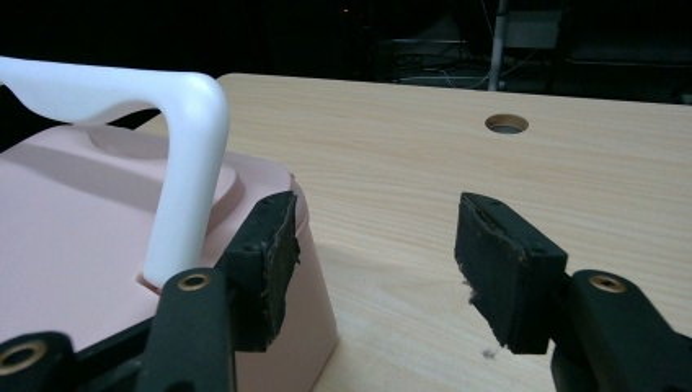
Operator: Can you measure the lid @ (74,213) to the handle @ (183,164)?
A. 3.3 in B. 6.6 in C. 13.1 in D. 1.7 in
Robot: A.
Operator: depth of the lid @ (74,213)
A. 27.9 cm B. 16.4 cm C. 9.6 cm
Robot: B.
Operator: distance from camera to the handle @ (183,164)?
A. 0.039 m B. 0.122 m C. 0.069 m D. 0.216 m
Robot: B.
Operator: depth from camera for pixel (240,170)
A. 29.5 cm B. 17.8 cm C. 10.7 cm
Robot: B.
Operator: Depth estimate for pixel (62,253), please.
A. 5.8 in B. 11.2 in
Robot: A.
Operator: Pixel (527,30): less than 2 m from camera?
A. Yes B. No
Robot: A.
